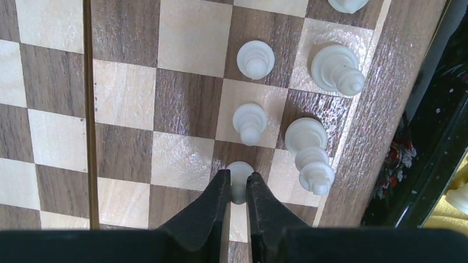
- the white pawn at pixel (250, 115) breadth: 1.5 centimetres
